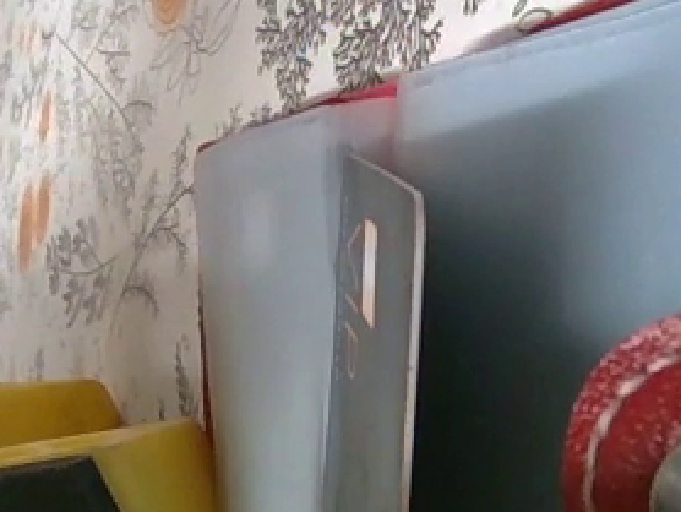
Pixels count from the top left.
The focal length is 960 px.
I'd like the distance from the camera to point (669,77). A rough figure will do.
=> It's about 0.08 m away.
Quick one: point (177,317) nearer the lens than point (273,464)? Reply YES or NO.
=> NO
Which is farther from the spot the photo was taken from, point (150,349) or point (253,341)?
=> Point (150,349) is deeper.
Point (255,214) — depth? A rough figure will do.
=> 0.15 m from the camera.
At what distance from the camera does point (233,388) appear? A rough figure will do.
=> Depth: 0.16 m.
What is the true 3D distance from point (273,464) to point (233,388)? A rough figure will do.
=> approx 0.02 m
